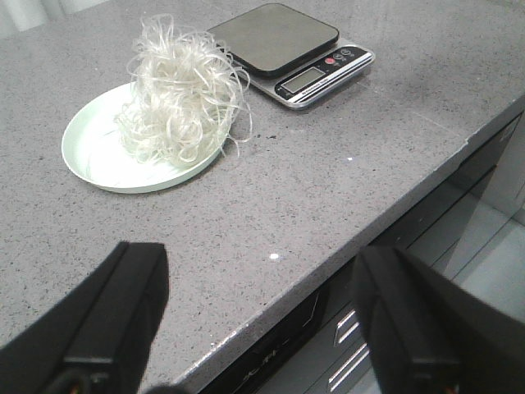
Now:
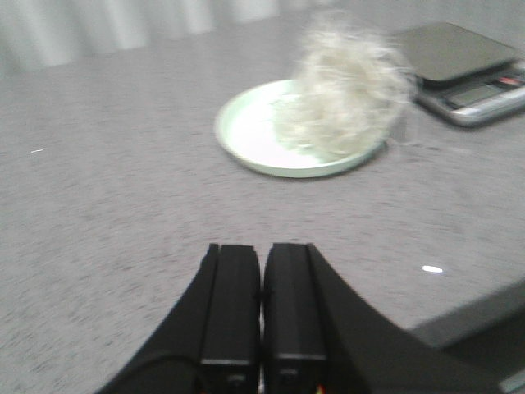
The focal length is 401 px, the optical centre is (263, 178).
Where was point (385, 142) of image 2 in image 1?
[230, 139]
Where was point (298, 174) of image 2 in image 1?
[151, 188]
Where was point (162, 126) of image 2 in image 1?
[2, 155]
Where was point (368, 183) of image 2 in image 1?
[219, 183]
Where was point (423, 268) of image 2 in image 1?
[267, 256]
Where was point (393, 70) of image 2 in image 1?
[223, 74]
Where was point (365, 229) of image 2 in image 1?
[218, 231]
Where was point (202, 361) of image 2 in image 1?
on the gripper
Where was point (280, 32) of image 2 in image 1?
[120, 19]
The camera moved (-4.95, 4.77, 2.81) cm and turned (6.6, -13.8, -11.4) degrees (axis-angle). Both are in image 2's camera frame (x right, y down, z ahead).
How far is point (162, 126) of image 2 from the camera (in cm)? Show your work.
Same point in image 1: (2, 155)
Lens distortion: small
With the camera's turn undone = (2, 155) rotated by (-6.6, 13.8, 11.4) degrees = (127, 165)
Parallax in y = 165 - 126 = 39 px
Pixels from centre = 165 - 178 = -13 px
Depth = (focal length * move down - pixels from centre * move ahead) / parallax = (401 * 4.77 - (-13) * 2.81) / 39 = (1912.77 - (-36.53)) / 39 = 1949.3 / 39 = 50.0 cm
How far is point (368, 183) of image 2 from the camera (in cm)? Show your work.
Same point in image 1: (219, 183)
Lens distortion: small
With the camera's turn undone = (219, 183) rotated by (-6.6, 13.8, 11.4) degrees = (311, 230)
Parallax in x = 311 - 368 = -57 px
Pixels from centre = 311 - 263 = 48 px
Depth = (focal length * move right - pixels from centre * move ahead) / parallax = (401 * (-4.95) - 48 * 2.81) / (-57) = (-1984.95 - 134.88) / (-57) = -2119.83 / (-57) = 37.2 cm
